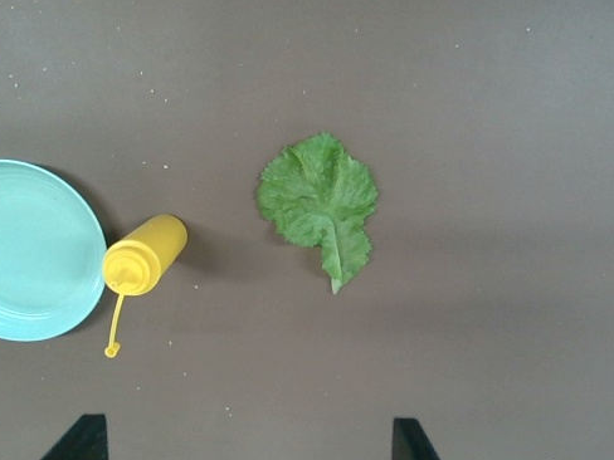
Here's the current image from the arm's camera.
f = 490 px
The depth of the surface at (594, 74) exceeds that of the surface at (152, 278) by 12.9 cm.
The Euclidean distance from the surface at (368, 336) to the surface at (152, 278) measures 27.6 cm.
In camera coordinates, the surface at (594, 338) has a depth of 58.1 cm.
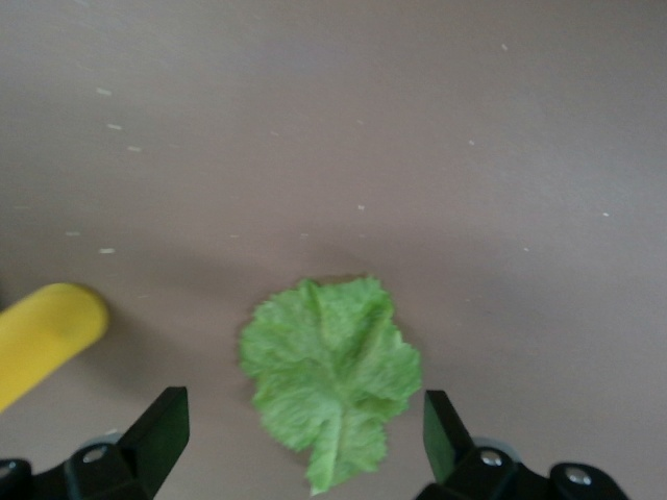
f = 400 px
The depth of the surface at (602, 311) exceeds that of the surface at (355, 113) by 3.8 cm.
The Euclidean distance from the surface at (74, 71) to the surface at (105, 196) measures 7.2 cm.
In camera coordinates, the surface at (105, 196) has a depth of 24.8 cm.
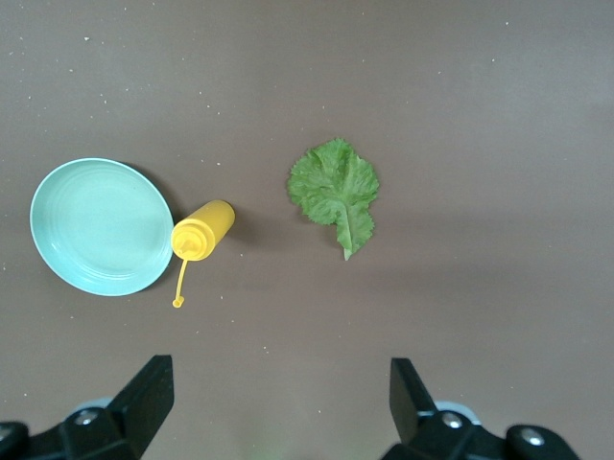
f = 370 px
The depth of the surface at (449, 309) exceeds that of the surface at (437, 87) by 8.3 cm.
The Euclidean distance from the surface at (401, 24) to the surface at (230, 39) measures 22.2 cm.
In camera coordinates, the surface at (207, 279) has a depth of 56.0 cm.
